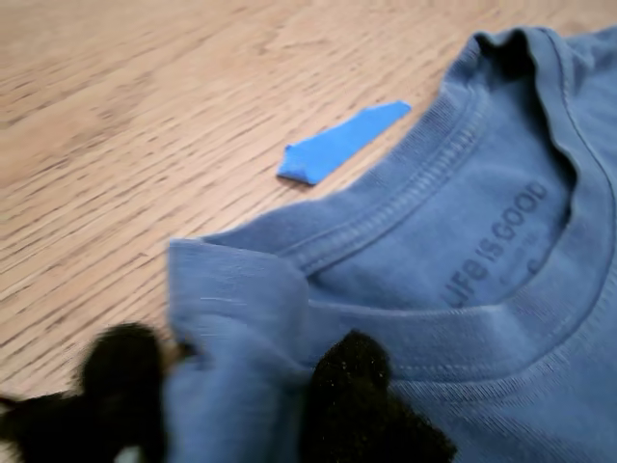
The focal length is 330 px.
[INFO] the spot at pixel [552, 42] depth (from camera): 14.1 centimeters.
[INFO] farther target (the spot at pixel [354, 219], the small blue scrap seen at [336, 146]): The small blue scrap seen at [336, 146].
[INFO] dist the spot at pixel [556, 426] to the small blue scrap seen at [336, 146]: 10.8 centimeters.
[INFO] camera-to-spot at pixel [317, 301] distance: 9.5 centimeters.
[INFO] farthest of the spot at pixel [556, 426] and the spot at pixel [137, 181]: The spot at pixel [137, 181].
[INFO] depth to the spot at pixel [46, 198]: 11.6 centimeters.
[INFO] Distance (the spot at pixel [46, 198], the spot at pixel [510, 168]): 16.6 centimeters.
